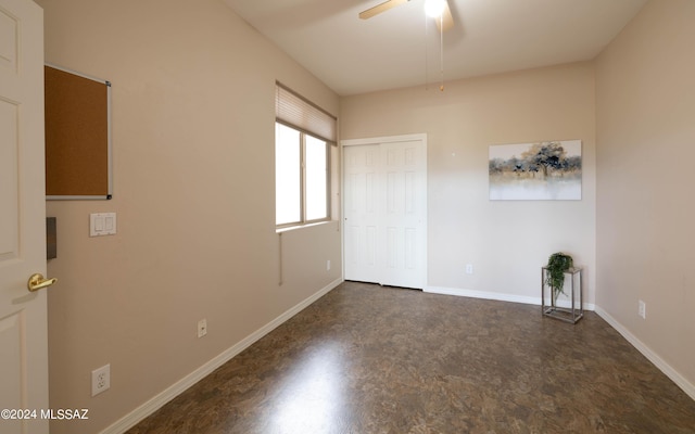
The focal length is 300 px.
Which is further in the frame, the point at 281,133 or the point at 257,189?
the point at 281,133

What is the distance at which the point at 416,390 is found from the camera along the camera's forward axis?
1991 millimetres

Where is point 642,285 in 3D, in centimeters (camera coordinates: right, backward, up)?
(235, -243, -55)

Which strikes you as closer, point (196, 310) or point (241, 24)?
point (196, 310)

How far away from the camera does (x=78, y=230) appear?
57.4 inches

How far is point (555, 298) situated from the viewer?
337 cm

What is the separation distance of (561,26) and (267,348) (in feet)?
12.2

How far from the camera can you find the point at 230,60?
7.79ft

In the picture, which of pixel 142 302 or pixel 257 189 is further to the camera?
pixel 257 189

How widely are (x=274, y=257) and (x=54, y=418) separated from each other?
5.74 feet

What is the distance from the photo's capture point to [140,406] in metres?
1.74

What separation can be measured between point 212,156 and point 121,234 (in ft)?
2.70

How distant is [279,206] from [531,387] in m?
2.59

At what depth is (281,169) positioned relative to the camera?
3225 millimetres

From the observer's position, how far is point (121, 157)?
5.34 ft

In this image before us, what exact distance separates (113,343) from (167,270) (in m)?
0.46

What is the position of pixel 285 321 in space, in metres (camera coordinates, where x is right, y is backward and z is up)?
(-0.63, -3.09, -1.06)

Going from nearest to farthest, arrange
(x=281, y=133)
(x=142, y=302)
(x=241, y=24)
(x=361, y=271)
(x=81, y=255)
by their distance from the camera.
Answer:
(x=81, y=255) → (x=142, y=302) → (x=241, y=24) → (x=281, y=133) → (x=361, y=271)

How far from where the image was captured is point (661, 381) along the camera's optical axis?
2057 mm

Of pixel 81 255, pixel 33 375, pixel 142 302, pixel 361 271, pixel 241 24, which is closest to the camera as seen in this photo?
pixel 33 375

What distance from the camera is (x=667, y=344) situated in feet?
7.02

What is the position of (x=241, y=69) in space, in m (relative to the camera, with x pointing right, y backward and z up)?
(-0.87, -2.49, 1.20)

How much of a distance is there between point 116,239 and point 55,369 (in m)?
0.63
